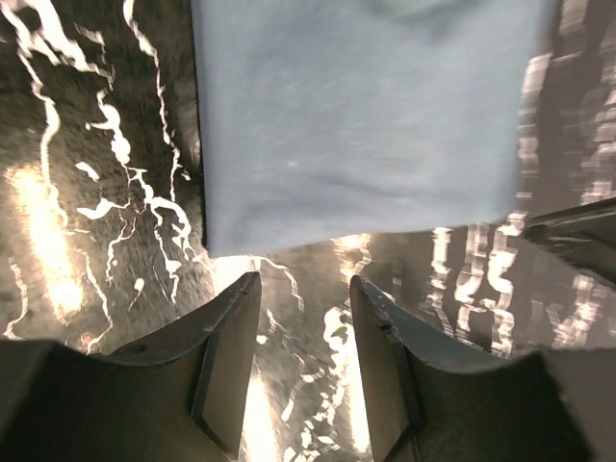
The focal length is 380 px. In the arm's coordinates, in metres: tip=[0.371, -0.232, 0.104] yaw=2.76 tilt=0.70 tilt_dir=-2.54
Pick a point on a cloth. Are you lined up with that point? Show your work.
Cloth: at (358, 115)
Where the gripper would land if it went straight down: (243, 225)
Gap right in the image ≈ 0.069 m
Gap up in the image ≈ 0.064 m
Image right, in the arm's axes = (cos(yaw), sin(yaw)) = (cos(2.76), sin(2.76)) = (-0.928, 0.372)
Image up, in the arm's axes = (-sin(yaw), cos(yaw)) = (-0.372, -0.928)
Move = gap right × image right + gap up × image up = 0.069 × (-0.928, 0.372) + 0.064 × (-0.372, -0.928) = (-0.088, -0.034) m
New position = tip + move = (0.371, -0.232) + (-0.088, -0.034) = (0.283, -0.266) m
Distance to move = √((-0.088)² + (-0.034)²) = 0.094 m
Lined up (within 0.02 m)? 0.094 ≥ 0.02, so no
